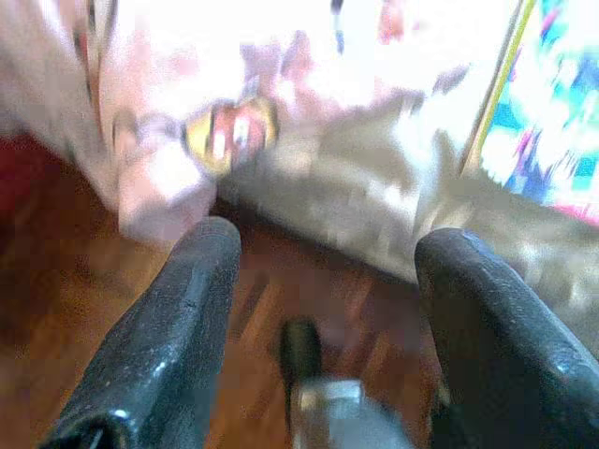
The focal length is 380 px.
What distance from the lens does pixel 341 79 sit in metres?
0.296

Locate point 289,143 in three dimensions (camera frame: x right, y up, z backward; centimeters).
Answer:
(-0.8, 6.9, -32.6)

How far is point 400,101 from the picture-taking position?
305mm

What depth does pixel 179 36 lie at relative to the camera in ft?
0.830

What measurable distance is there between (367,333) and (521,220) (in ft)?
1.469

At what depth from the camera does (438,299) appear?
0.091 m

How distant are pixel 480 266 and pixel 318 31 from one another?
0.255 m

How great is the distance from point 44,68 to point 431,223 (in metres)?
0.359

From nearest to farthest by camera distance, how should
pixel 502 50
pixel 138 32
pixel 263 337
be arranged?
pixel 138 32, pixel 502 50, pixel 263 337

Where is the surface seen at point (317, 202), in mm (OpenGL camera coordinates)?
(19, 23, -394)

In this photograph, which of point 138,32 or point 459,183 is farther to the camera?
point 459,183

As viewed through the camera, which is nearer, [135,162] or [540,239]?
[135,162]

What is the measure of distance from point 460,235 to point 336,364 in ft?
2.164

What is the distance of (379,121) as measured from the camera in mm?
313

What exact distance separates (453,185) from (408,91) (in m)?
0.087

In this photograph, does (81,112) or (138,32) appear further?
(81,112)

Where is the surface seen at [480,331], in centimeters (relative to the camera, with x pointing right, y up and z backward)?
(3.4, -2.0, -7.0)

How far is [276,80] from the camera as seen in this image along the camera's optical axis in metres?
0.288

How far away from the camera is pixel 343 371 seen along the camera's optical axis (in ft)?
2.293

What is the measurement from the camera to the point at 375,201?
342mm

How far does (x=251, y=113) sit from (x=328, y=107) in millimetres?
61

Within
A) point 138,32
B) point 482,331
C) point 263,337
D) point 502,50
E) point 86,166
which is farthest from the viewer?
point 263,337

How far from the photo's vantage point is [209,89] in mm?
264
